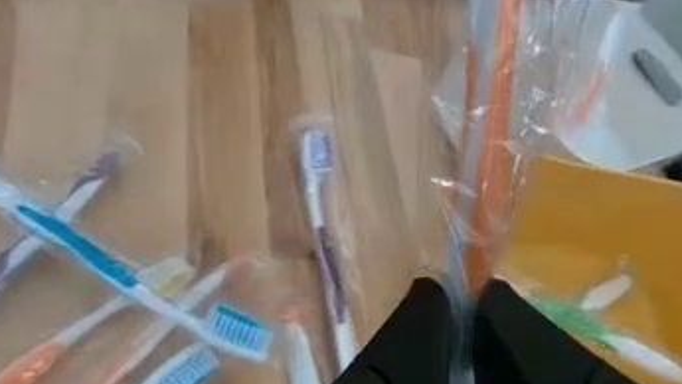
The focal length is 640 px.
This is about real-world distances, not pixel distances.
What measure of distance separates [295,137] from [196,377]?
0.166m

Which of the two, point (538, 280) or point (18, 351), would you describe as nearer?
point (18, 351)

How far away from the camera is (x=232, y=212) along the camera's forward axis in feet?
1.152

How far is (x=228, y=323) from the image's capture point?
0.278 metres

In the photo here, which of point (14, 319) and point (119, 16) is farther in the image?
point (119, 16)

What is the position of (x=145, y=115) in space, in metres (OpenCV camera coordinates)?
(-0.107, -0.042, 0.366)

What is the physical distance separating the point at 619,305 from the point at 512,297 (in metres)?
0.356

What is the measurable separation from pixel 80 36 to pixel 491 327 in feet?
1.172

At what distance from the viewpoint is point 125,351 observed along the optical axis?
0.286 metres

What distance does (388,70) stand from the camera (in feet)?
1.552

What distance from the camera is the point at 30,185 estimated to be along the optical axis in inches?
12.51

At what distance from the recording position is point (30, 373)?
26.8 cm

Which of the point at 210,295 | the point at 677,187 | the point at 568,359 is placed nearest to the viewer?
the point at 568,359

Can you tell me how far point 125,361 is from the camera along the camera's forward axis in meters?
0.282

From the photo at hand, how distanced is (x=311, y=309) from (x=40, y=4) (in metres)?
0.234

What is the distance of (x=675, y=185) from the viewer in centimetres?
38.5

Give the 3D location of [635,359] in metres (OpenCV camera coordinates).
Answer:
(0.173, 0.098, 0.361)

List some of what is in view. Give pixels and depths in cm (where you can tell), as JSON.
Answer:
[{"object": "orange wrapped toothbrush", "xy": [497, 74]}, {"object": "orange bin", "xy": [641, 286], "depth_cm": 42.3}]
